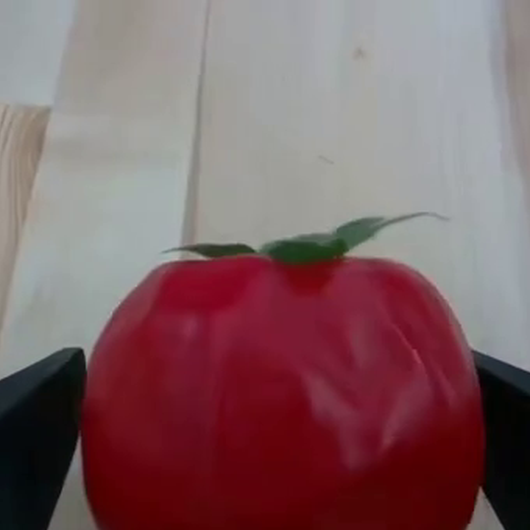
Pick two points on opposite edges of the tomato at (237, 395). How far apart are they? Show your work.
Physical span: about 6.2 cm
Endpoints: (86, 395), (479, 395)
Span in pixels = 479 - 86 = 393 px
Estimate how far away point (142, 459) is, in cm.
7.3
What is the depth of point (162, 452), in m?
0.072
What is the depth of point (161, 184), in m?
0.143
